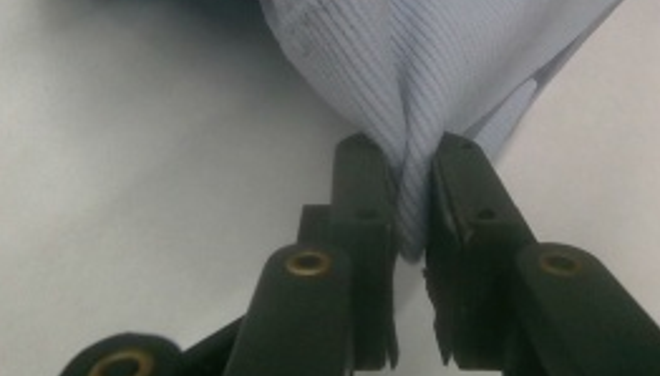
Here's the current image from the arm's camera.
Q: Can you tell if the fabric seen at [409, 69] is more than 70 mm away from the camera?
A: Yes.
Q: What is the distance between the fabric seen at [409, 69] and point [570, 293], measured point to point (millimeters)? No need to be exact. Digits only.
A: 56
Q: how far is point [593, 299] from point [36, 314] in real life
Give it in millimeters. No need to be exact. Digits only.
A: 114
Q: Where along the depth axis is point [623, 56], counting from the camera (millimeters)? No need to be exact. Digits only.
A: 185
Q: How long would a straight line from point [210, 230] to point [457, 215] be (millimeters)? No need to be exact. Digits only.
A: 76
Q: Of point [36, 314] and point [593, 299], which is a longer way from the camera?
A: point [36, 314]
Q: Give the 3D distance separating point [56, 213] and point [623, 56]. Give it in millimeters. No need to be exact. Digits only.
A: 184
